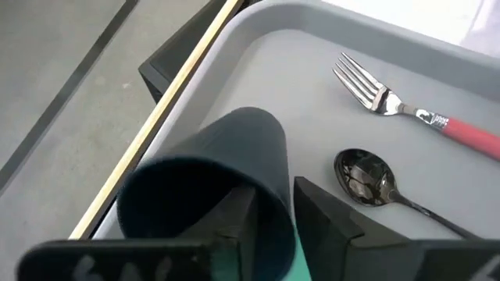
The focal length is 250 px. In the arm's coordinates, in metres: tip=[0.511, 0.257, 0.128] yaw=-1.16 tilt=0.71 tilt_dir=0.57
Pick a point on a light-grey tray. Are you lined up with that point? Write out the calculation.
Light-grey tray: at (264, 70)
Where the gripper would land if lowered vertically: (275, 186)
Gap right in the image ≈ -0.012 m
Gap up in the image ≈ 0.128 m
Image right, in the arm's axes = (cos(yaw), sin(yaw)) = (cos(-1.16), sin(-1.16)) = (0.399, -0.917)
Image up, in the arm's axes = (-sin(yaw), cos(yaw)) = (0.917, 0.399)
Move = gap right · image right + gap up · image up = -0.012 · (0.399, -0.917) + 0.128 · (0.917, 0.399) = (0.113, 0.062) m
Target = tip + move = (0.511, 0.257) + (0.113, 0.062) = (0.624, 0.319) m
Distance to move = √(0.113² + 0.062²) = 0.129 m
Lined up (within 0.02 m)? 0.129 ≥ 0.02, so no
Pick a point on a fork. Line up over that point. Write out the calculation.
Fork: at (377, 97)
Where the gripper would land if lowered vertically: (275, 186)
Gap right in the image ≈ 0.084 m
Gap up in the image ≈ 0.090 m
Image right, in the arm's axes = (cos(yaw), sin(yaw)) = (cos(-1.16), sin(-1.16)) = (0.399, -0.917)
Image up, in the arm's axes = (-sin(yaw), cos(yaw)) = (0.917, 0.399)
Move = gap right · image right + gap up · image up = 0.084 · (0.399, -0.917) + 0.090 · (0.917, 0.399) = (0.116, -0.041) m
Target = tip + move = (0.511, 0.257) + (0.116, -0.041) = (0.627, 0.216) m
Distance to move = √(0.116² + (-0.041)²) = 0.123 m
Lined up before moving (within 0.02 m)? 0.123 ≥ 0.02, so no
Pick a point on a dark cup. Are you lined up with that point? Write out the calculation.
Dark cup: at (167, 191)
Where the gripper would land if lowered vertically: (275, 186)
Gap right in the image ≈ -0.064 m
Gap up in the image ≈ 0.004 m
Image right, in the arm's axes = (cos(yaw), sin(yaw)) = (cos(-1.16), sin(-1.16)) = (0.399, -0.917)
Image up, in the arm's axes = (-sin(yaw), cos(yaw)) = (0.917, 0.399)
Move = gap right · image right + gap up · image up = -0.064 · (0.399, -0.917) + 0.004 · (0.917, 0.399) = (-0.022, 0.060) m
Target = tip + move = (0.511, 0.257) + (-0.022, 0.060) = (0.489, 0.317) m
Distance to move = √((-0.022)² + 0.060²) = 0.064 m
Lined up (within 0.02 m)? 0.064 ≥ 0.02, so no
